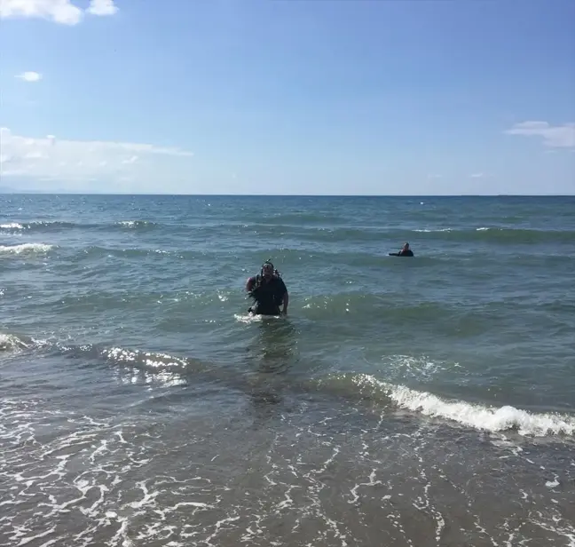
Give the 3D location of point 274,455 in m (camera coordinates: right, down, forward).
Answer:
(-0.15, 2.19, 6.54)

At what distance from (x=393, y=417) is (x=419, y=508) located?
2397mm

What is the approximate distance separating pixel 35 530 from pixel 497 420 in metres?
5.88

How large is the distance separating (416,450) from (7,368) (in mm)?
7199

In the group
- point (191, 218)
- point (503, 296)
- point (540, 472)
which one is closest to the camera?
point (540, 472)

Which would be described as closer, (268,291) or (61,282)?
(268,291)

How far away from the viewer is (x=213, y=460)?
20.9 feet

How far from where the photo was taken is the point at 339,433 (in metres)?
7.20

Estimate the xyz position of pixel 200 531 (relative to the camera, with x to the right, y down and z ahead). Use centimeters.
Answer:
(-80, 237, 502)

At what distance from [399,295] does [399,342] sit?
206 inches

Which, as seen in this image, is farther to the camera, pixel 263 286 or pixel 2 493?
pixel 263 286

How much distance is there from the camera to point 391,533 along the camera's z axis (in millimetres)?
5082

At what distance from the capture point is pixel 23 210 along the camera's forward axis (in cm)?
7338

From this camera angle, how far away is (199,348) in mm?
11336

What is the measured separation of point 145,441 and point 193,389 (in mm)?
2038

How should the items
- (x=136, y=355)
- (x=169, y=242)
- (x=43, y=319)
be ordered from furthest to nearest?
(x=169, y=242) > (x=43, y=319) > (x=136, y=355)

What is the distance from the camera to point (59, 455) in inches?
252

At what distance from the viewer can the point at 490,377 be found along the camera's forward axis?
968 centimetres

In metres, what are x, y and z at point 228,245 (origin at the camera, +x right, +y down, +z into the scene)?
(-3.51, -1.66, 32.44)

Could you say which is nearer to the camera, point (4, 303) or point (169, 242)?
point (4, 303)

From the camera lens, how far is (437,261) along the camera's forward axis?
25.1 meters

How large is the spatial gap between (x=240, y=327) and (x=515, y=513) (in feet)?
27.8

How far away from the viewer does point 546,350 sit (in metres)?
11.3
